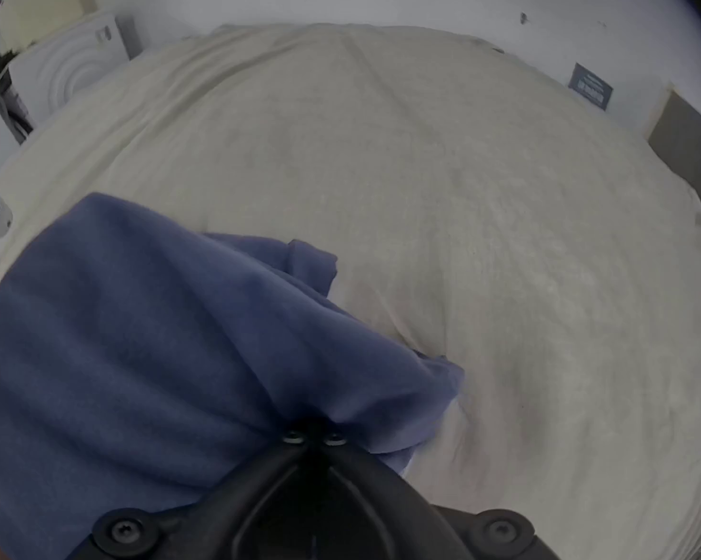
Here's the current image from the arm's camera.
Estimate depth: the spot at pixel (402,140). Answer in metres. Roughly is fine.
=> about 0.18 metres
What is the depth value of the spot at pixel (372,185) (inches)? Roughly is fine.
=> about 6 inches
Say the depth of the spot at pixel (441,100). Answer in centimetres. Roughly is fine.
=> about 22 centimetres
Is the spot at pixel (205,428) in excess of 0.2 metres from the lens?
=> no
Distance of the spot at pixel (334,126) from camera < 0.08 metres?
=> no
